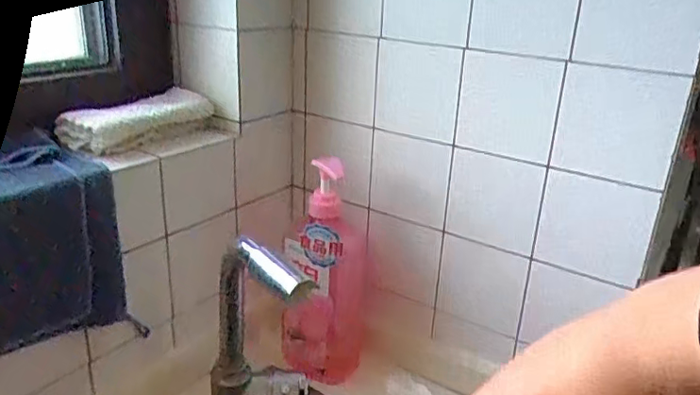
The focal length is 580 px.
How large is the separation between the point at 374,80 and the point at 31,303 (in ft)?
1.342

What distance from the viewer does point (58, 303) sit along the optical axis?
52.1 cm

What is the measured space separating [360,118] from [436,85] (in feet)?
0.367

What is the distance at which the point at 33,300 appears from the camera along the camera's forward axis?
50.9 centimetres

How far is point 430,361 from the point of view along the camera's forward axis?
26.44 inches

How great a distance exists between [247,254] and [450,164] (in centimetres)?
24.8

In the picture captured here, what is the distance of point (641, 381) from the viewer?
269 millimetres

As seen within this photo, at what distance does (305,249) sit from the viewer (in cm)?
61.0

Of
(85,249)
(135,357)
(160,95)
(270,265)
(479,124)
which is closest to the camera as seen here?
(270,265)

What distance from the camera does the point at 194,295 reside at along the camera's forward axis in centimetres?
63.2

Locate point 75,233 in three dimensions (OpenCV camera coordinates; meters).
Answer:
(-0.245, 0.032, 0.512)

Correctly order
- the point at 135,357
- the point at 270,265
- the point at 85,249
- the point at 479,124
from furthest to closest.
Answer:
the point at 479,124, the point at 135,357, the point at 85,249, the point at 270,265

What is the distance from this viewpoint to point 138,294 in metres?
0.592

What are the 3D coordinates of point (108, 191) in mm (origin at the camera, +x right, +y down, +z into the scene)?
(-217, -6, 519)

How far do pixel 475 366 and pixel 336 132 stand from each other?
30.6 centimetres

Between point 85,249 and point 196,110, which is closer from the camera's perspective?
point 85,249

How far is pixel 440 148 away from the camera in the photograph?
23.67 inches

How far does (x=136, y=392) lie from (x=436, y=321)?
0.332m

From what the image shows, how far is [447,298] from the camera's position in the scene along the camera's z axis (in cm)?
65.3

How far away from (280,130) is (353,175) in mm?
103

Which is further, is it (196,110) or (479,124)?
(479,124)

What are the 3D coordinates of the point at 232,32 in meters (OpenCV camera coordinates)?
(-0.122, -0.171, 0.600)

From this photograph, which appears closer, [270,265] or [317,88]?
[270,265]
